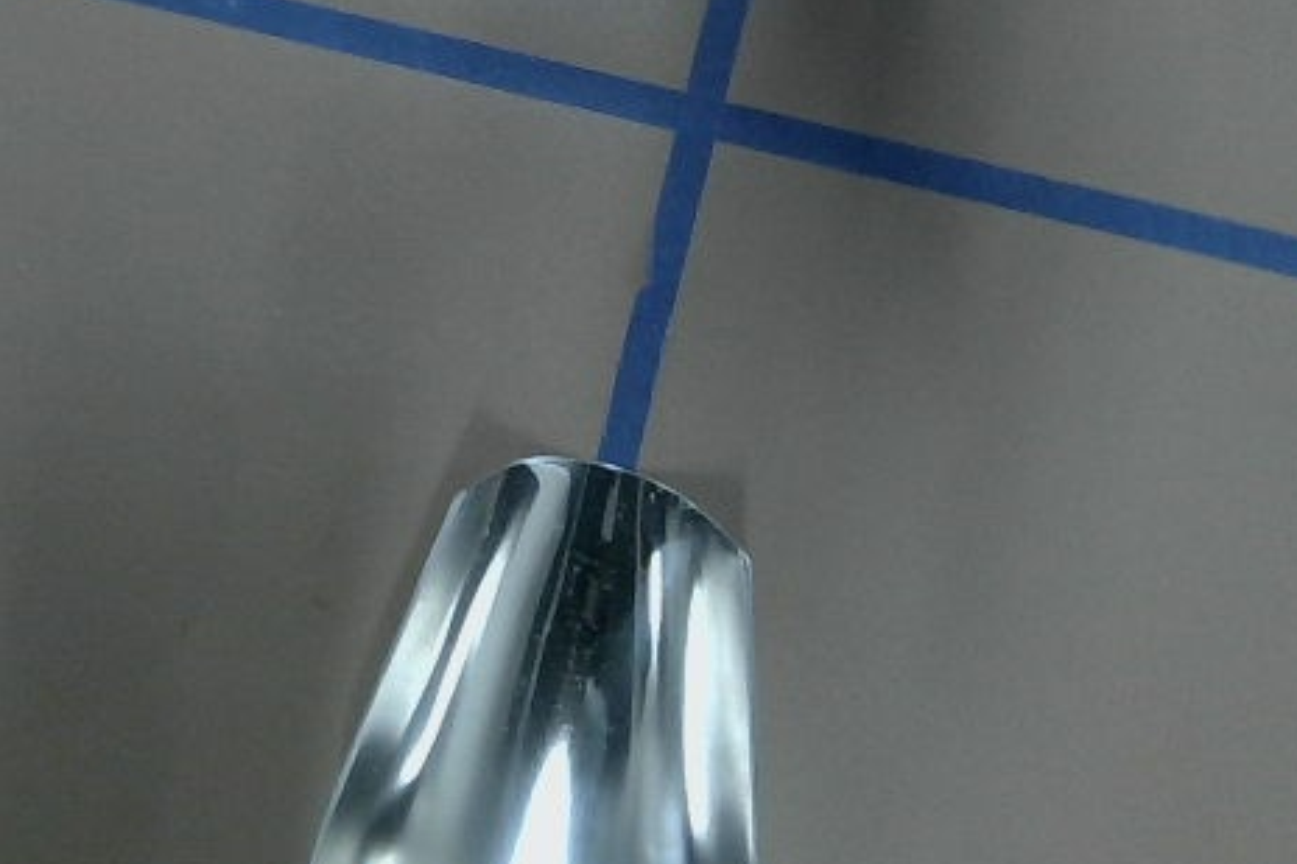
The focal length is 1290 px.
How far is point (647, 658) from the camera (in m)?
0.297
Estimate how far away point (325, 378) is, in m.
0.318
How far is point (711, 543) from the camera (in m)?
0.307
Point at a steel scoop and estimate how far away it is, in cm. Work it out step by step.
Pixel: (532, 859)
Endpoints: (353, 749), (750, 749)
Span in the image = 750 - 353 = 397 px
Physical span ~ 9.1 cm
Depth = focal length * physical span / span in the image = 1290 * 9.1 / 397 = 29.6 cm
